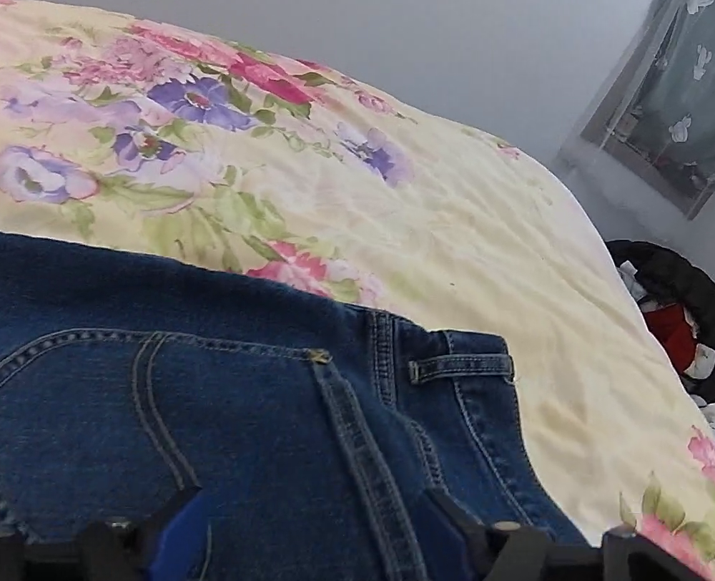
<question>is the surface at (204,461) nearer to camera compared to the surface at (613,422)</question>
<answer>yes</answer>
<question>Between the bed @ (393,212) and the surface at (710,304), what's the distance? In inches, please. Answer "absent" if you can't see it.</question>
<answer>~79.6 inches</answer>
<question>I need the actual distance from the surface at (291,398) to the surface at (554,147), not the on-screen one. In inches, please.</question>
<answer>~79.3 inches</answer>
